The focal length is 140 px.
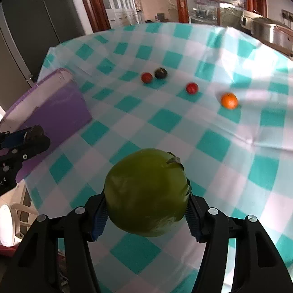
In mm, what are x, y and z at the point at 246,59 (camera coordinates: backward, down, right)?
(-251, -241, 273)

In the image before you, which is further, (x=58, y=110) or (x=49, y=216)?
(x=58, y=110)

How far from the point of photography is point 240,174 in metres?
0.194

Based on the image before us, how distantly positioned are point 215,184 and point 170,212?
0.514ft

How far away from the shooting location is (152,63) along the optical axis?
0.407 metres

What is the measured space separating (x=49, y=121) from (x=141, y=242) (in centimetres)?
28.8

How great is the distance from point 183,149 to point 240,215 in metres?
0.153

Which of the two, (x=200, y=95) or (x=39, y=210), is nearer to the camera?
(x=39, y=210)

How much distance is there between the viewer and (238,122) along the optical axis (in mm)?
254

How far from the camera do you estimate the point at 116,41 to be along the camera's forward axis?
0.441 metres

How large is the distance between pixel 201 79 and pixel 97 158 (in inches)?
13.64

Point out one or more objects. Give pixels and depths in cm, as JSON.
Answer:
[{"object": "large green fruit", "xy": [145, 193], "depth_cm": 7.0}]

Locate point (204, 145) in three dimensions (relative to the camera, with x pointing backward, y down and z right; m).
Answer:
(-0.240, -0.003, 0.106)

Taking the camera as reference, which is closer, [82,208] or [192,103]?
[82,208]

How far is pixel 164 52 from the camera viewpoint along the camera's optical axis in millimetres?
376

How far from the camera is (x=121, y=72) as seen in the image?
449mm

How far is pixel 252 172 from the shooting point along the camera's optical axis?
0.191 meters

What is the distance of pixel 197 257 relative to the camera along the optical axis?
0.455ft
